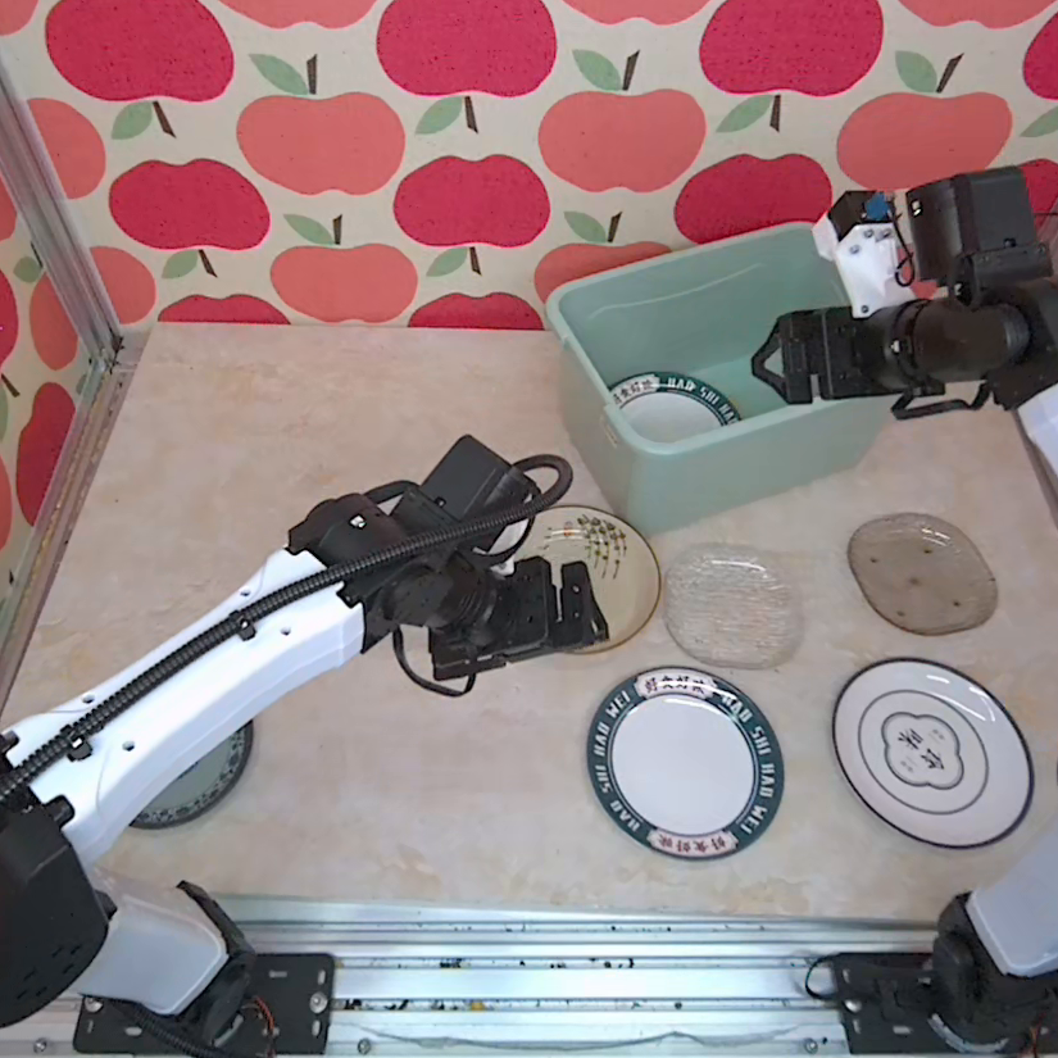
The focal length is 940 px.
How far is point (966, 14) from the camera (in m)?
0.948
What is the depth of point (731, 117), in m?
1.046
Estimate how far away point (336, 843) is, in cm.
84.3
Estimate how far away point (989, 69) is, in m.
0.992
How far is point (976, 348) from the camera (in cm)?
52.7
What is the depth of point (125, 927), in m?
0.516
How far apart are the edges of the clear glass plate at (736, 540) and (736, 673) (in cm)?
14.4
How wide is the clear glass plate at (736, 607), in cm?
15.1
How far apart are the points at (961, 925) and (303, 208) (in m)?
0.951
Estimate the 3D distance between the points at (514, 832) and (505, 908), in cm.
6.2
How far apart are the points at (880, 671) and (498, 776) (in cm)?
38.7
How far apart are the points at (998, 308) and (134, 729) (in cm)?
49.6
